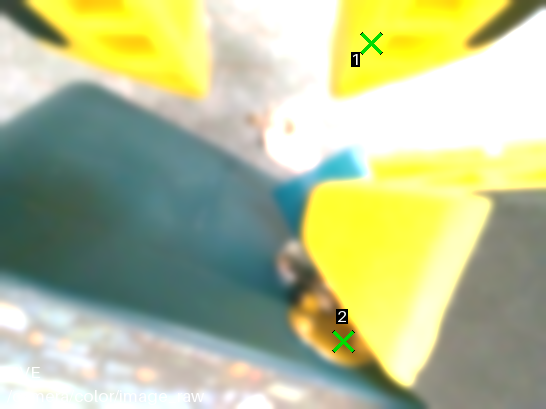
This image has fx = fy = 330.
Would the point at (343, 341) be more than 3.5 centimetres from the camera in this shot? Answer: yes
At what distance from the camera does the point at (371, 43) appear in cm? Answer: It's 6.4 centimetres away.
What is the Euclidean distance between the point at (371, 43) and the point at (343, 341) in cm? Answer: Somewhere around 6.4 centimetres.
